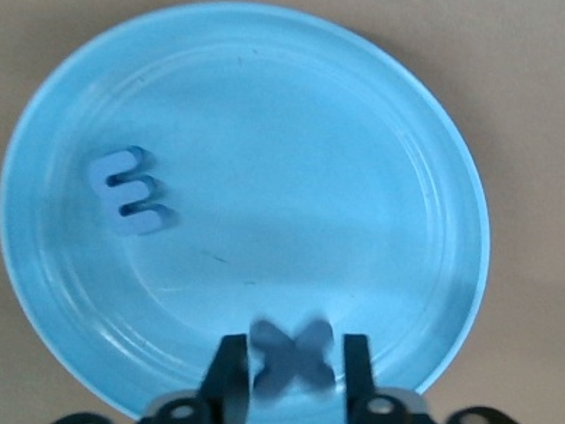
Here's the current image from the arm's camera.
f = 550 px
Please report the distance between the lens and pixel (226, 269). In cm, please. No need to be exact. roughly 25 cm
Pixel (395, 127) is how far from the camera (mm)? roughly 208 mm
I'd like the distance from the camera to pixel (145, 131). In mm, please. roughly 227 mm
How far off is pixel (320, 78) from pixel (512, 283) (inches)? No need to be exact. roughly 5 in
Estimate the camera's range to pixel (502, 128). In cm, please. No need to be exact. roughly 21 cm
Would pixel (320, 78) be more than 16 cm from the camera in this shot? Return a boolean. true
